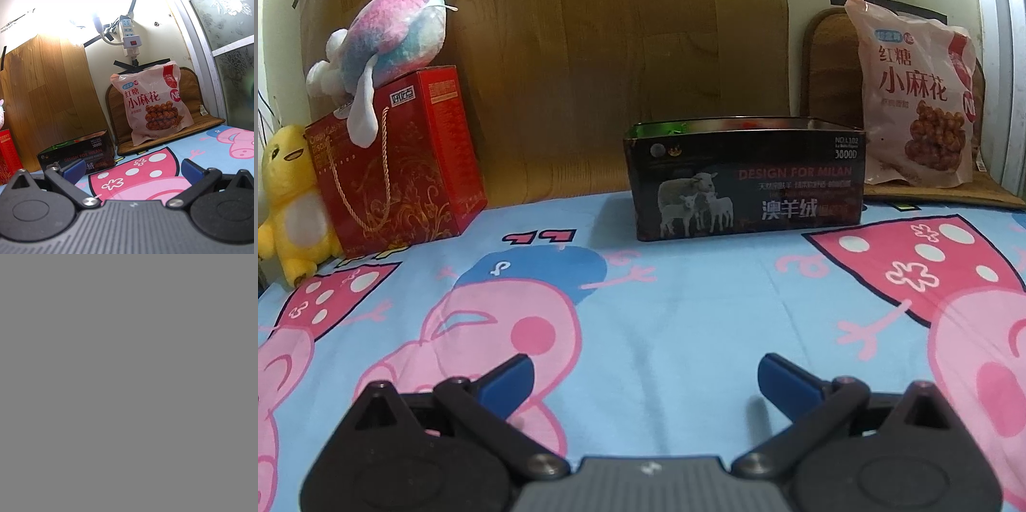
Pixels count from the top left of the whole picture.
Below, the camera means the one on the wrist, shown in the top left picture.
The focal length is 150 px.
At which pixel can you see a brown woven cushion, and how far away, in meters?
[199, 115], 0.513 meters

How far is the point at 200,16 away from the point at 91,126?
1.990 feet

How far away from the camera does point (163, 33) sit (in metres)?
0.50

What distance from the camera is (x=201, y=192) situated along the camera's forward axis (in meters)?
0.06

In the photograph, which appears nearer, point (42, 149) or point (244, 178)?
point (244, 178)

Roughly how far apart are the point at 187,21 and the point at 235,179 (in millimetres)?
641

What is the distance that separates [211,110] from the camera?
0.53 metres

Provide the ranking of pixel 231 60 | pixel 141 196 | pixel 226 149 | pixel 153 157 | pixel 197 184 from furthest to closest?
pixel 231 60
pixel 153 157
pixel 226 149
pixel 141 196
pixel 197 184

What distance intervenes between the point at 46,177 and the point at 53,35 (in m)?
0.57

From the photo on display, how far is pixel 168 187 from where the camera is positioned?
197mm

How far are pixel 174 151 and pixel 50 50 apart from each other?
53.7cm

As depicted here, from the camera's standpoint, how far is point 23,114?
1.542 feet

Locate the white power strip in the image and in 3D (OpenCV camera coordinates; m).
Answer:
[129,35], at (0.007, -0.326, 0.445)

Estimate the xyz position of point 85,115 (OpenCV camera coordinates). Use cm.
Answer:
(-14.6, -4.2, 49.8)

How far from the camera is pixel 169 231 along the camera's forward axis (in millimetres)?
39

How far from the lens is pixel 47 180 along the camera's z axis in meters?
0.08

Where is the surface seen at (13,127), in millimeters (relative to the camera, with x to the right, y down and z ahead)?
(-481, 2, 473)

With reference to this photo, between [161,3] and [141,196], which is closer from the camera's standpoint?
[141,196]

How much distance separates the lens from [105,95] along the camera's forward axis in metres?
0.50
